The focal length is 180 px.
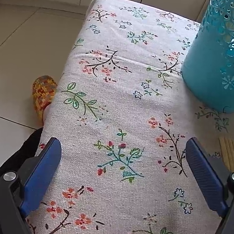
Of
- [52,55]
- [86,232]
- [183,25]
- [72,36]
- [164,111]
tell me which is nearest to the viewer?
[86,232]

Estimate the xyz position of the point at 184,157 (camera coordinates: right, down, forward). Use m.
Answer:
(0.059, 0.037, 0.149)

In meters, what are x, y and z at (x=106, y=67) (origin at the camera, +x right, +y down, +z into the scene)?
(-0.011, -0.052, 0.186)

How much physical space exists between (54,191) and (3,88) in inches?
26.94

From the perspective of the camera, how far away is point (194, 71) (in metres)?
0.186

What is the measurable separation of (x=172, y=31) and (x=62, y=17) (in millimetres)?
969

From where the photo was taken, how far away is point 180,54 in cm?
23.7

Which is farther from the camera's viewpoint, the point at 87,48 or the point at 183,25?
the point at 183,25

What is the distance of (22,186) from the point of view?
7.0 cm

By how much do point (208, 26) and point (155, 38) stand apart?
0.349ft

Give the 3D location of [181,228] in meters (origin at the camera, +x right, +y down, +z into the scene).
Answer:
(0.048, 0.087, 0.112)

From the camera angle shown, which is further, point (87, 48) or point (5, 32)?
point (5, 32)

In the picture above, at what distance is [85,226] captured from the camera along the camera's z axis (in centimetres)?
10.1

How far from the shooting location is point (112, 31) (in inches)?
8.81

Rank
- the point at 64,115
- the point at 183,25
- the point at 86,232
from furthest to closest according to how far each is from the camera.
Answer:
the point at 183,25
the point at 64,115
the point at 86,232

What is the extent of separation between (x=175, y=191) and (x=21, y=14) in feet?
4.161

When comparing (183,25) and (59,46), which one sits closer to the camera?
(183,25)

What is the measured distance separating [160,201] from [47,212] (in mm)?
81

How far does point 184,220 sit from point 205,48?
0.164 m

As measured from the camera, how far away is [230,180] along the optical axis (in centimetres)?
7.1

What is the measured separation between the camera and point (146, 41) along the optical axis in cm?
23.3

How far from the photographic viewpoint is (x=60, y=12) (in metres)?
0.999

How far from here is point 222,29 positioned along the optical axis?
13.0 cm
